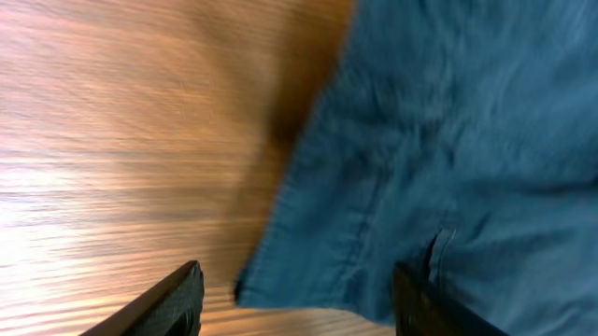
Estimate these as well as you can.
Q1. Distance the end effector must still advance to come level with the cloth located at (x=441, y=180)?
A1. Close to 2.4 inches.

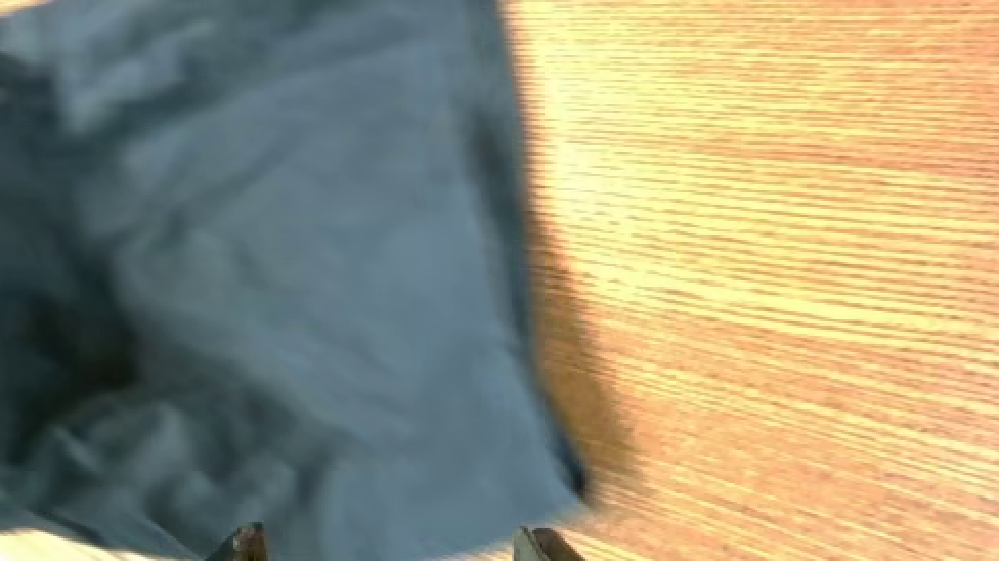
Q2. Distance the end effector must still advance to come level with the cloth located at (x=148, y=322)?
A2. Close to 8.8 inches.

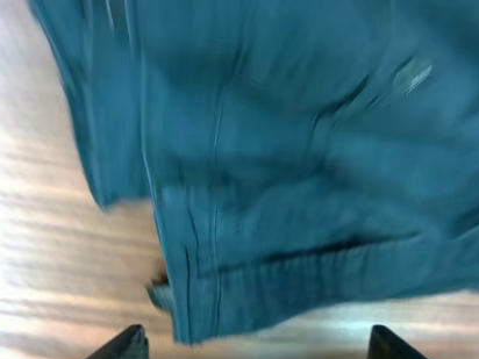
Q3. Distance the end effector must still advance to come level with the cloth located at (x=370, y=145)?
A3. Close to 7.5 inches.

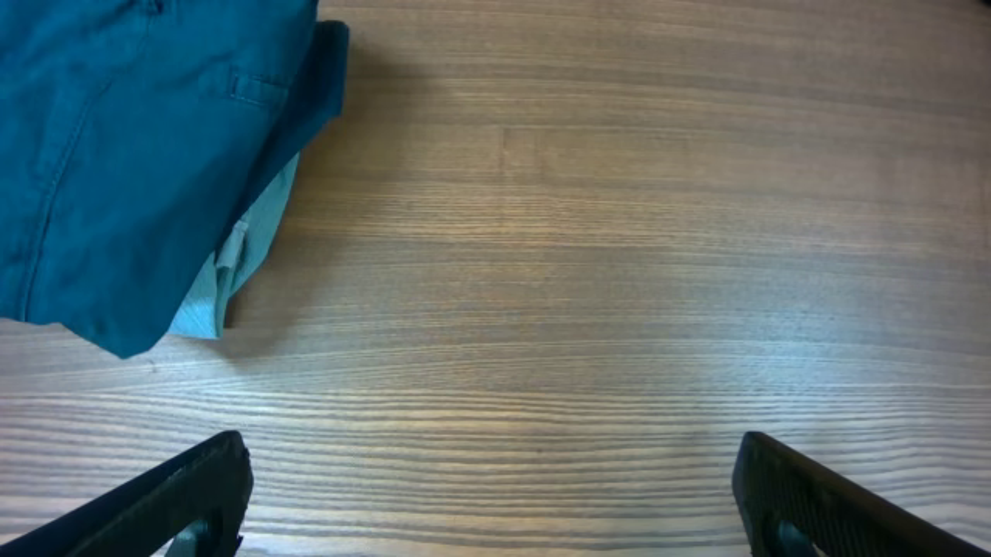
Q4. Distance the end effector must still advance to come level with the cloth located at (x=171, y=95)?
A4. Close to 7.3 inches.

